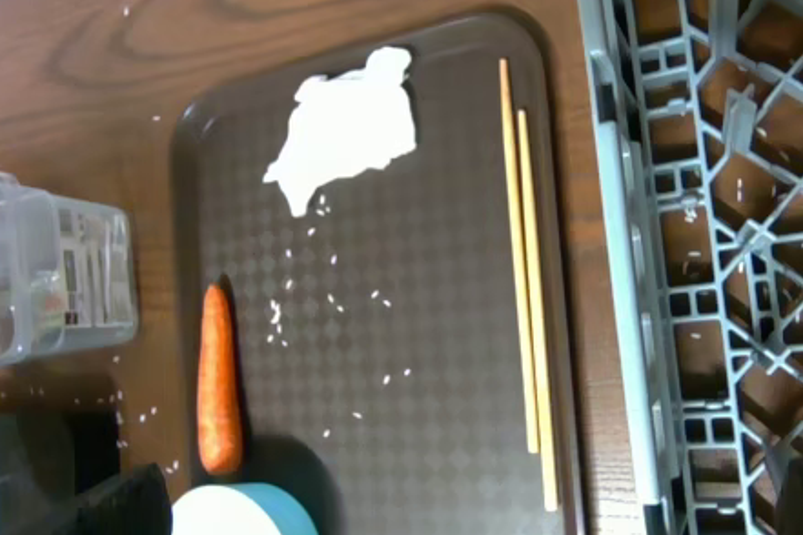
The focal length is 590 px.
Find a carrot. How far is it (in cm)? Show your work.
Position in the image: (217, 406)
Edges: (219, 286), (219, 474)
Size in pixels = 474 - 286 = 188 px
True size: about 13.5 cm
Depth = focal length * true size / size in pixels = 590 * 13.5 / 188 = 42.4 cm
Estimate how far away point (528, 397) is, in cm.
35.4
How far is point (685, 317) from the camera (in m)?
0.313
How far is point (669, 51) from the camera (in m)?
0.321
